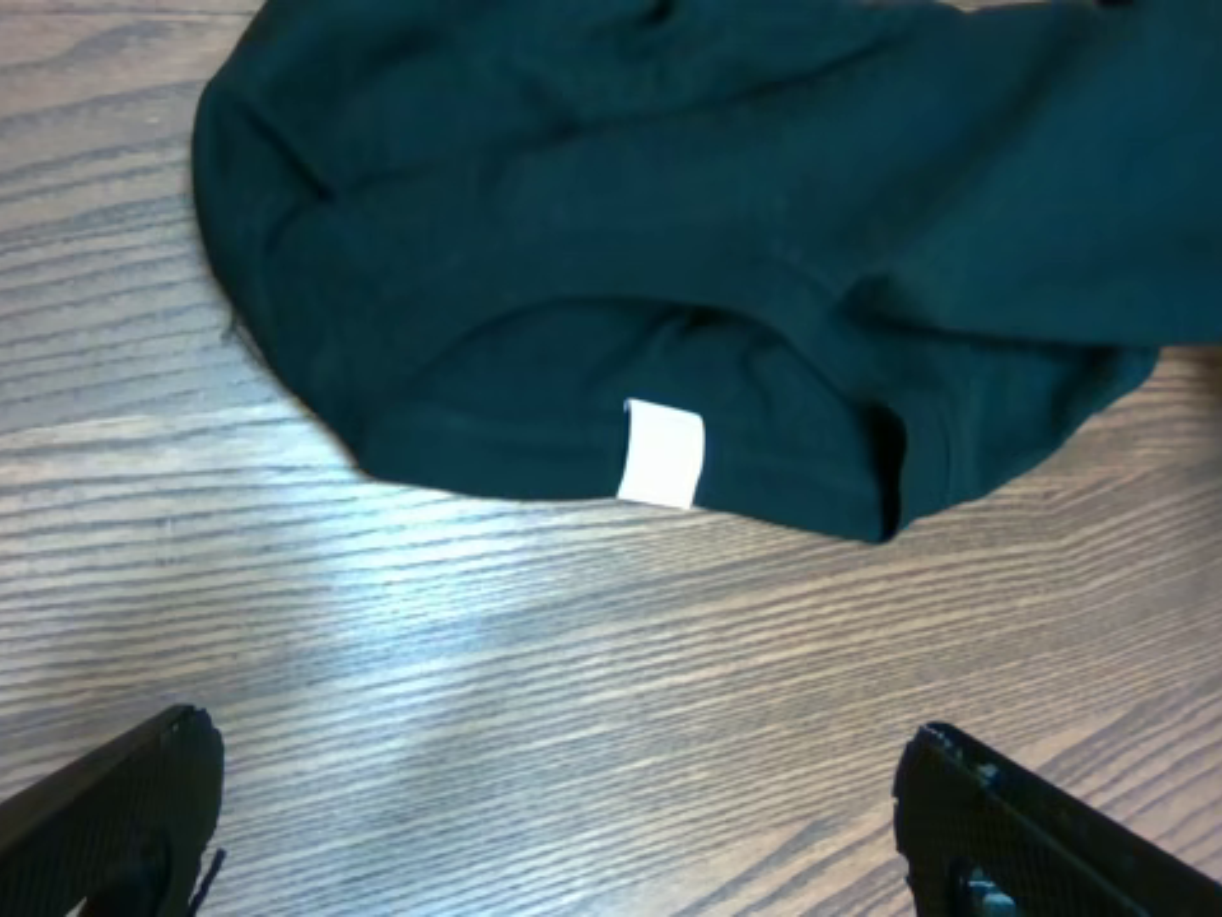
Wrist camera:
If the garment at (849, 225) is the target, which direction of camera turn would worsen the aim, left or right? left
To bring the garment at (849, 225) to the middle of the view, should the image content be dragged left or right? left
